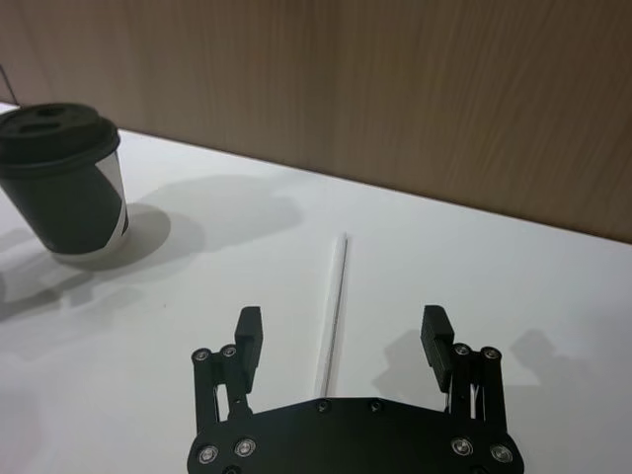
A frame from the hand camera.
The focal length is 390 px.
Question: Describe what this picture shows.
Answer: An open black gripper is over a white surface with a thin white straw-like stick lying in front of it, a dark lidded paper cup to the left, and a wood-grain panel behind.

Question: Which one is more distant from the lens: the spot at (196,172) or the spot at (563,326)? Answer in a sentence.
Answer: My answer is the spot at (196,172).

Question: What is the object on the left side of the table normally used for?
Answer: Holding a hot drink, such as coffee

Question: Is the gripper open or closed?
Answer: The gripper is open, with a wide gap between its two fingers.

